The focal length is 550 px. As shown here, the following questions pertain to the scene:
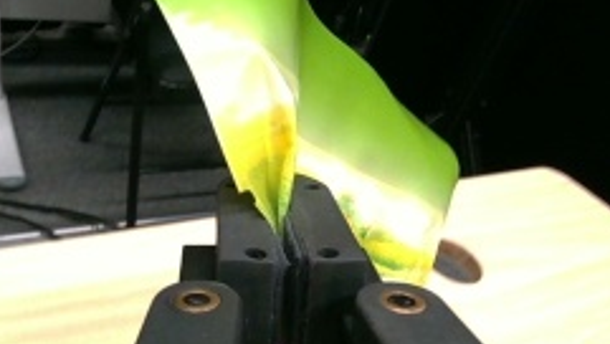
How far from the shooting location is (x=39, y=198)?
1206mm

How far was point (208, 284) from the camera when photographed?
7.7 cm

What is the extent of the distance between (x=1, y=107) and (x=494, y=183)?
1296mm

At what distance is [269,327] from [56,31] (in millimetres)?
1934

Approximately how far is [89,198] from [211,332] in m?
1.298

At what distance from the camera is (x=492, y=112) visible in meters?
1.508

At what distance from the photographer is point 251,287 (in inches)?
3.23

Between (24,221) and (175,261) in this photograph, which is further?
(24,221)

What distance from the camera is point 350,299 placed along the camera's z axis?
0.084 m

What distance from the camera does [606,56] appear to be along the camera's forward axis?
4.146 feet

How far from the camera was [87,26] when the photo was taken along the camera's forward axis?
1800 mm

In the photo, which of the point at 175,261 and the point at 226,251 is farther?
the point at 175,261

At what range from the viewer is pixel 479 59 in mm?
1420

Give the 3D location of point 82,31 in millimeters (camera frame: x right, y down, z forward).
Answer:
(-755, -477, 1808)

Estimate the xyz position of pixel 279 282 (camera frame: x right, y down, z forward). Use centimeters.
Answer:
(-0.4, 1.7, 8.5)

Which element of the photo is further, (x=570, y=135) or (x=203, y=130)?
(x=203, y=130)

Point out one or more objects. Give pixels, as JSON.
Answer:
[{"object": "green pouch", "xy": [302, 104]}]

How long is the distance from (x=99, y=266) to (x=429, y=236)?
23.3cm
